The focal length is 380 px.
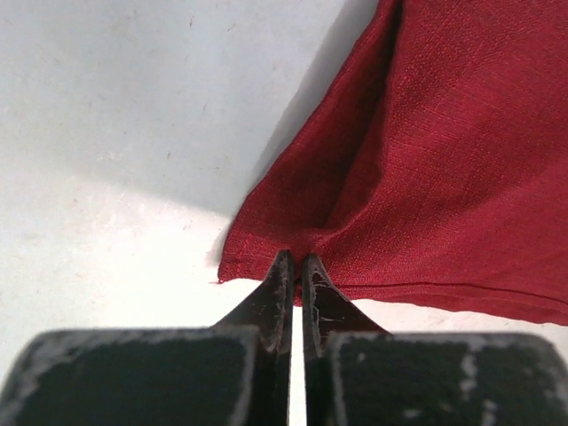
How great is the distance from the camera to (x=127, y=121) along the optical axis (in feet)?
0.36

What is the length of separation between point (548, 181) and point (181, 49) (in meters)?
0.17

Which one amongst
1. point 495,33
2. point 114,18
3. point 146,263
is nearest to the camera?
point 114,18

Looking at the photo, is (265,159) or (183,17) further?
(265,159)

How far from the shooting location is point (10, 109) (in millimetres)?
99

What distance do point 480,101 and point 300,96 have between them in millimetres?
69

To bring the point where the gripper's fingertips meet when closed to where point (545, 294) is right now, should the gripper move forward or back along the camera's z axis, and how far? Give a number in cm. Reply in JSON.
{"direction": "forward", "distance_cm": 10.4}

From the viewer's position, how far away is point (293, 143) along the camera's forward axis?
12.7 centimetres

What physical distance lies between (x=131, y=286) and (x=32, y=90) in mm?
78

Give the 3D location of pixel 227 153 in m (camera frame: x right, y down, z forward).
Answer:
(-0.018, -0.019, 0.124)

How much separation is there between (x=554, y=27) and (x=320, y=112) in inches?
3.38

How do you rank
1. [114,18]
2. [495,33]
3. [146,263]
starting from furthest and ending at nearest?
[146,263] > [495,33] > [114,18]

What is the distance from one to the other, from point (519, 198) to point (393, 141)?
0.273 ft

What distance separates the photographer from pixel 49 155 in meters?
0.11

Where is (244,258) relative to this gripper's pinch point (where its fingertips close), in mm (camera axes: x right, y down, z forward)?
(-23, 0, 6)

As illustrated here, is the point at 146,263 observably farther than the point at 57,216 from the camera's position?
Yes

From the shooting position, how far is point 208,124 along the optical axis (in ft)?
0.38

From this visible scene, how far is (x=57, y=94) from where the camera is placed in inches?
3.92

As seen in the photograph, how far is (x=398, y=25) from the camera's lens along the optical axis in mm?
112

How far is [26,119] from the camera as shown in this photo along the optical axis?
101 millimetres

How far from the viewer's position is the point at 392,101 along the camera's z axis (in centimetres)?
12.5

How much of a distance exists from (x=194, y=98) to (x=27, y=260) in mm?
78

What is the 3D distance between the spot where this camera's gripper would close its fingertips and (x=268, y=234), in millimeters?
16

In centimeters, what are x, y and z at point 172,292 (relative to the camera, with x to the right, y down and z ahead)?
(-4.5, 3.3, 15.9)

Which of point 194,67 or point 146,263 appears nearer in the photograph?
point 194,67

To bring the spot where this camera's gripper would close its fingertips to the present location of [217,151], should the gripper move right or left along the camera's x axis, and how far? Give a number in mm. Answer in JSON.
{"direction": "left", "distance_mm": 28}

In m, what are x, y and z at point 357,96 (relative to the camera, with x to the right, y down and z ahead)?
(0.024, -0.038, 0.122)
